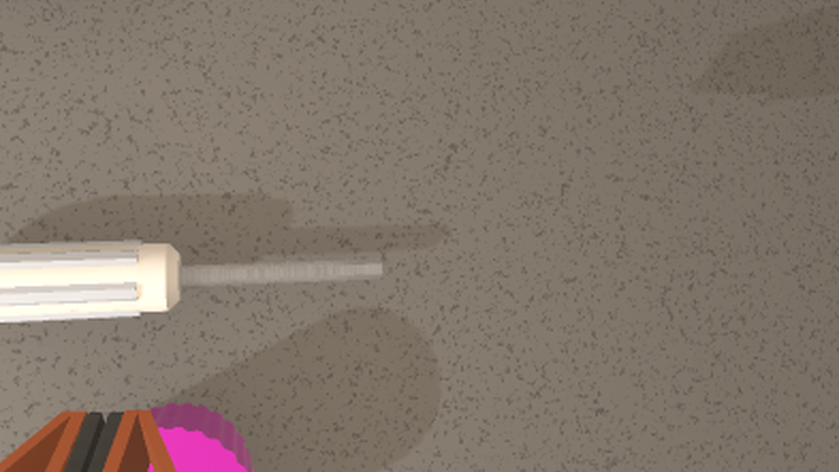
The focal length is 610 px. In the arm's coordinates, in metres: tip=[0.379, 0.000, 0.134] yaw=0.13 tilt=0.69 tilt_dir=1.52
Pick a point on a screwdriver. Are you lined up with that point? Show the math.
Screwdriver: pixel (101, 280)
Where the gripper would land if it went straight down: (169, 359)
Error right in the image ≈ -0.015 m
Error up in the image ≈ 0.022 m
Image right, in the arm's axes = (cos(yaw), sin(yaw)) = (cos(0.13), sin(0.13)) = (0.992, 0.130)
Image up, in the arm's axes = (-sin(yaw), cos(yaw)) = (-0.130, 0.992)
Move = error right × image right + error up × image up = -0.015 × (0.992, 0.130) + 0.022 × (-0.130, 0.992) = (-0.018, 0.020) m
New position = tip + move = (0.379, 0.000) + (-0.018, 0.020) = (0.361, 0.020) m
Distance to move = √((-0.018)² + 0.020²) = 0.027 m
Lined up (within 0.02 m)? 0.027 ≥ 0.02, so no
